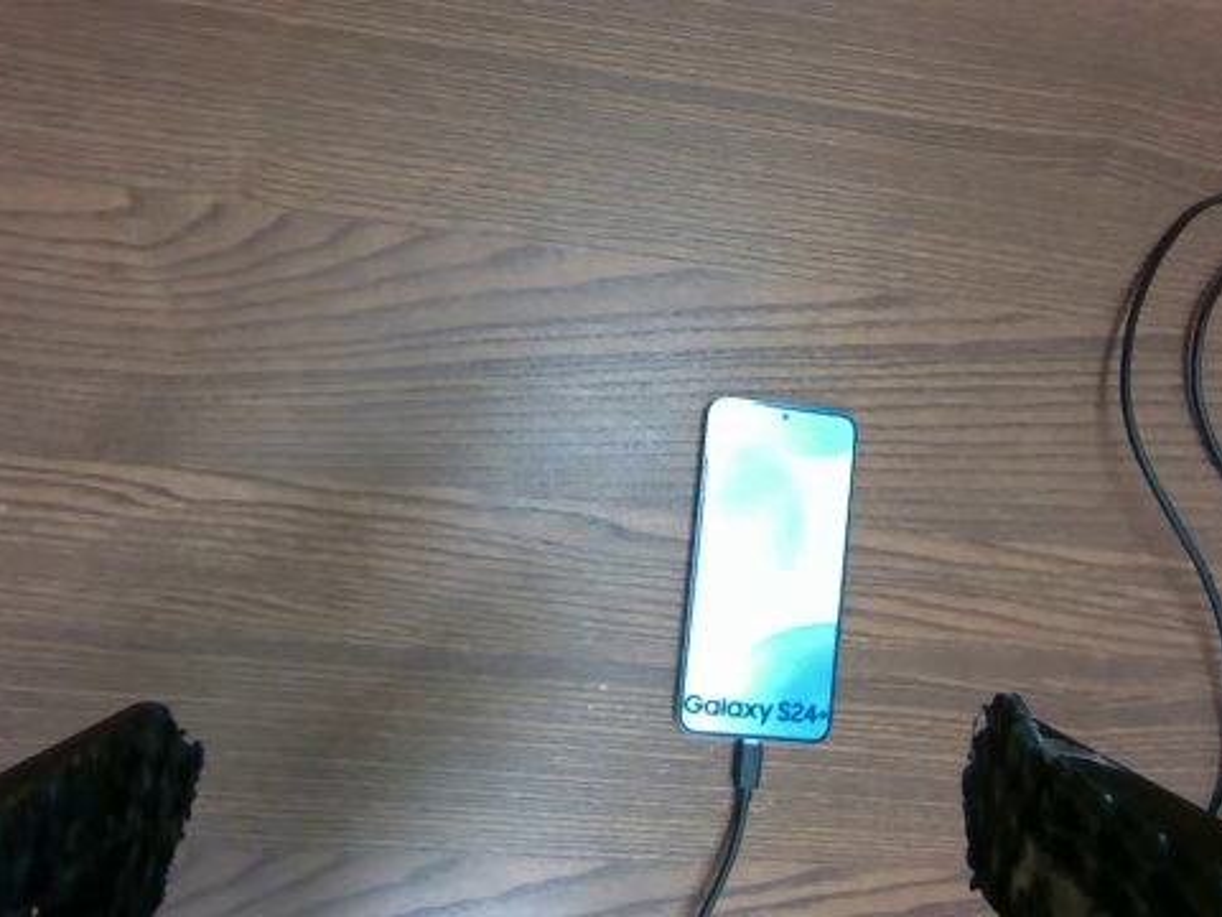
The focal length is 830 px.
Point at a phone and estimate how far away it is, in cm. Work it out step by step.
Pixel: (777, 447)
Endpoints: (752, 736), (785, 406)
Size in the image = √((785 - 752)² + (736 - 406)²) = 332 px
True size ≈ 15.8 cm
Distance = focal length · true size / size in the image = 830 · 15.8 / 332 = 39.5 cm
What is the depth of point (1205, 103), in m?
0.46
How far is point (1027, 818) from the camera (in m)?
0.09
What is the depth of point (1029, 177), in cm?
43.9
